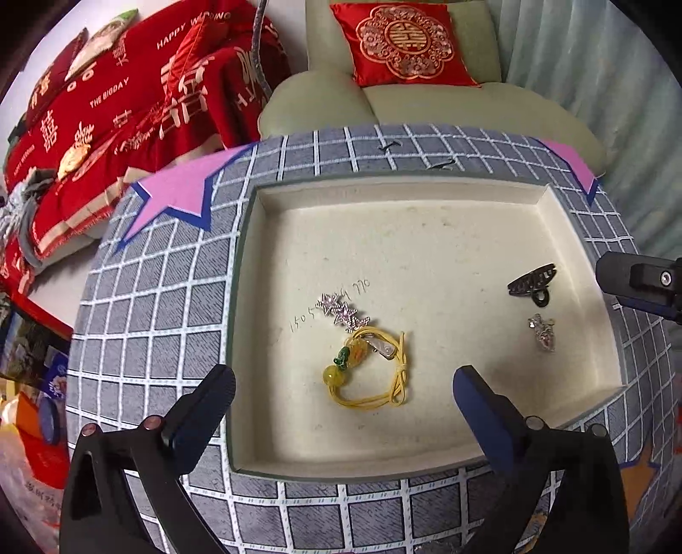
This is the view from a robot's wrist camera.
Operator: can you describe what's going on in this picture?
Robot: a robot gripper is positioned over a shallow cream tray holding a few small accessories, including a yellow cord bracelet and a silver star piece. the tray sits on a grey checked cloth with star shapes on it. behind it there's a pale green seat with a red cushion, and a red patterned cover on the left.
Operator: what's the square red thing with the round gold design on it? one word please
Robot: cushion
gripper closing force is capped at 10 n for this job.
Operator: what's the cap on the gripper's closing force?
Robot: the closing force is capped at 10 n.
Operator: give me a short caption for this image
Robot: gripper above a tray of small accessories
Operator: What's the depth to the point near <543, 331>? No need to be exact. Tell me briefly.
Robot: Roughly 161 mm from the viewpoint.
